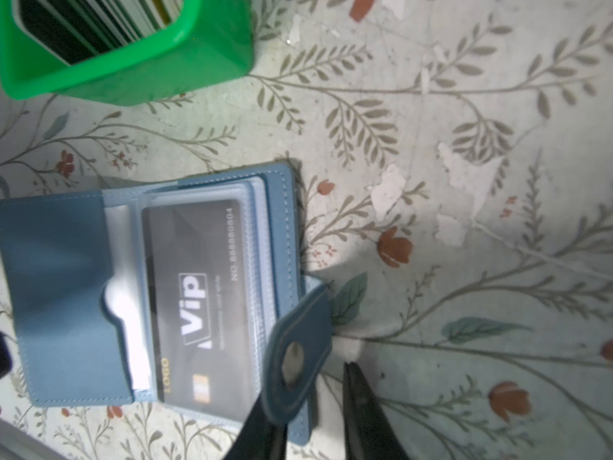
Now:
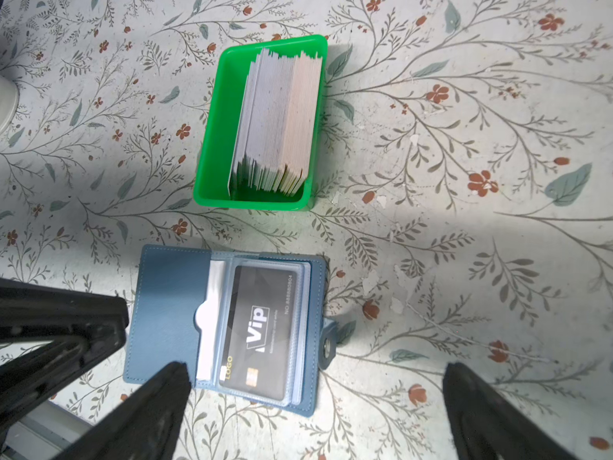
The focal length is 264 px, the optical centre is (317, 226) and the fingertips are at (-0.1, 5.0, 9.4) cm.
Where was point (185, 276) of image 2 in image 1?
[73, 239]
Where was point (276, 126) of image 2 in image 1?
out of view
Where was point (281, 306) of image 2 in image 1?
[224, 268]
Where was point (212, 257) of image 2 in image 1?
[105, 201]
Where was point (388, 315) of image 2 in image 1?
[432, 254]
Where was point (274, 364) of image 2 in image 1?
[231, 367]
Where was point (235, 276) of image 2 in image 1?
[144, 228]
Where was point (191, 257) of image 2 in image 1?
[73, 208]
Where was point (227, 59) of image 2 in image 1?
out of view
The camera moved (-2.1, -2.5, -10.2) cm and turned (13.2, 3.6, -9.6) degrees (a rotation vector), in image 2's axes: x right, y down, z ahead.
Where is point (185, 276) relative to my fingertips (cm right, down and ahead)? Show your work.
Same point in image 1: (73, 239)
Lens distortion: small
With the camera's turn undone = (73, 239) rotated by (-13.2, -3.6, 9.6) degrees = (31, 257)
Disparity in x = 31 - 185 = -154 px
Pixels from centre = 31 - 317 = -286 px
Depth = (focal length * move right - pixels from centre * move ahead) / disparity = (264 * (-2.1) - (-286) * (-10.2)) / (-154) = (-554.4 - 2917.2) / (-154) = -3471.6 / (-154) = 22.5 cm
Right of the camera ~ -11.2 cm
Down from the camera ~ 3.9 cm
Offset = (right, down, depth) - fingertips = (-11.2, 3.9, 22.5) - (-0.1, 5.0, 9.4) = (-11.1, -1.1, 13.1) cm
Is that point where the fingertips would close? no
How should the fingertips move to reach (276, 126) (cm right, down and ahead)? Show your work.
Same point in image 1: out of view, so can't triangulate
Depth ~ 18.7 cm
Right of the camera ~ -2.9 cm
Down from the camera ~ -6.7 cm
Offset = (right, down, depth) - fingertips = (-2.9, -6.7, 18.7) - (-0.1, 5.0, 9.4) = (-2.8, -11.7, 9.3) cm
Is that point where the fingertips would close? no
